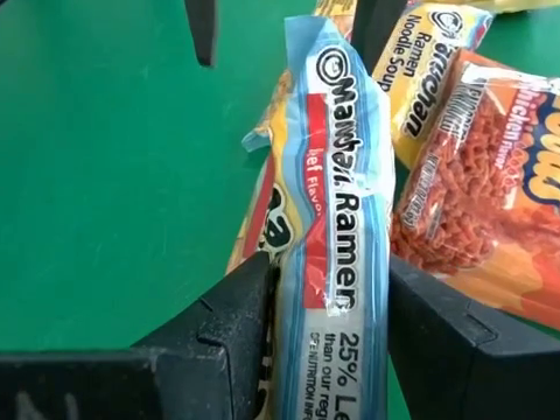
- Based on this photo, what's the distance between the spot at (306, 250) and the spot at (4, 110) in metres? Leave out the unit.
= 0.292
- What's the depth of the spot at (25, 184) in this frame in metres? Leave out the unit.
= 0.243
- What's the depth of the spot at (499, 243) in this frame in metres? Leave out the unit.
= 0.151
- Distance of the spot at (105, 313) relative to the spot at (499, 243) in metres? Leave out the unit.
= 0.186
- what is distance between the spot at (482, 69) and the spot at (25, 184)
I need it in metres. Leave out the unit.
= 0.273
- distance camera the spot at (22, 186)
I need it in metres. Leave out the unit.
= 0.243
- Depth reading at the spot at (482, 69) in metres? Leave out the unit.
= 0.186
